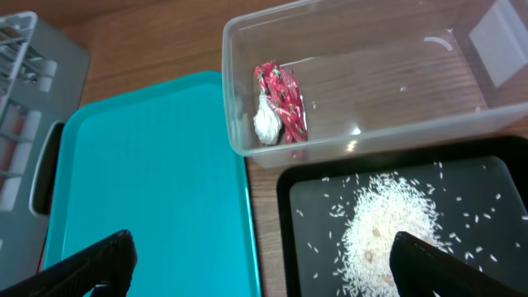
[request] Give the distance from the end effector fingertips to the red wrapper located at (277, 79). Measure in inches. Round it.
[reply] 12
[request] What is the forward (approach-axis) distance from the jaw tips to the black tray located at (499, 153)? Measure in inches. Round it.
[reply] 8
[request] distance left right from fingers to the black tray? Measure in inches. Round it.
[reply] right: 10
